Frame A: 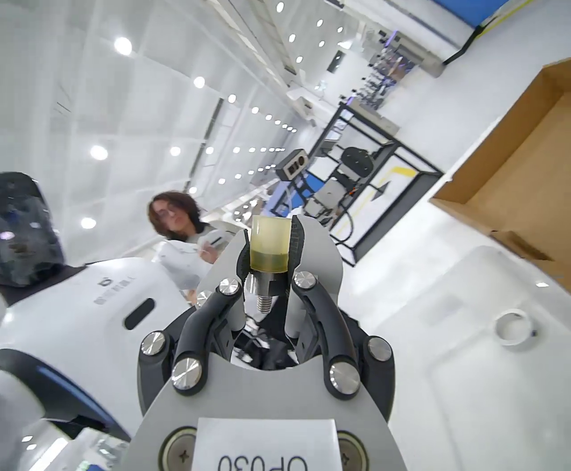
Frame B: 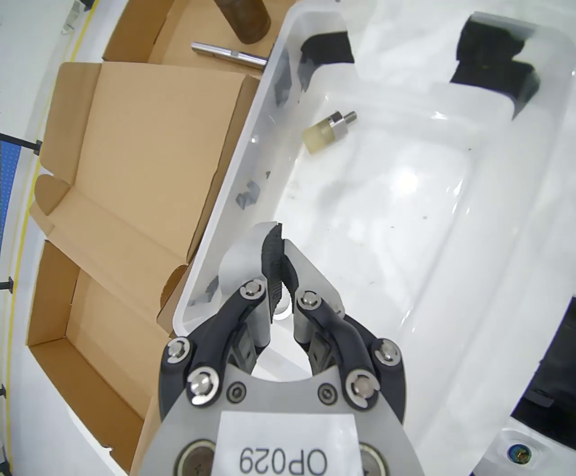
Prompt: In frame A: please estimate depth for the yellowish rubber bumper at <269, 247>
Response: 0.12 meters

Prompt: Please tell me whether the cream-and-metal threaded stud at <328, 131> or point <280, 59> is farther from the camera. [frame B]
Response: The cream-and-metal threaded stud at <328, 131>

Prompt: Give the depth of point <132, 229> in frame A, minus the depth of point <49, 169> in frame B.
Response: 4.14 meters

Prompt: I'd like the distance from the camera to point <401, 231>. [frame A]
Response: 0.63 meters

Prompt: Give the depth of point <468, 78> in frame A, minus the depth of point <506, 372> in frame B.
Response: 2.11 meters

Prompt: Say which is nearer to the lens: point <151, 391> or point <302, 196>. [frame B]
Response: Point <302, 196>

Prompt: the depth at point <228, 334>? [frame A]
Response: 0.09 meters

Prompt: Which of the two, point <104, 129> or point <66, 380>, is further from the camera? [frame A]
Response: Point <104, 129>

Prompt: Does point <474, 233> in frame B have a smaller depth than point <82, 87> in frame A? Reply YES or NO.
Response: YES

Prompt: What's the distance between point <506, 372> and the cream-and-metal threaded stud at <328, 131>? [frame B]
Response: 0.28 meters

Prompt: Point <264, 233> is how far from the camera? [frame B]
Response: 0.12 meters

